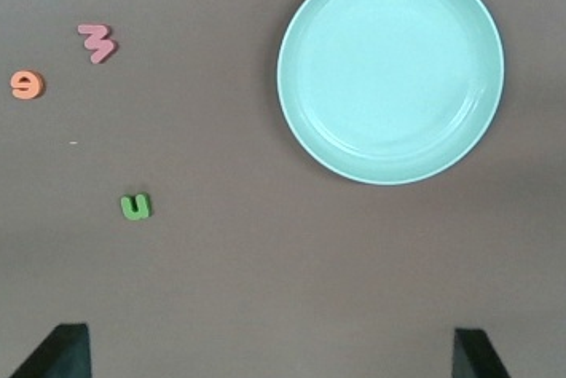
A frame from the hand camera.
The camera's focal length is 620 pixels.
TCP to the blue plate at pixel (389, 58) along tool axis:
40.1cm.
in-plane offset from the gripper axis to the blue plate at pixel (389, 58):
7.9cm right / 6.7cm up.
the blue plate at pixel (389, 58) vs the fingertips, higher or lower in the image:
Higher.
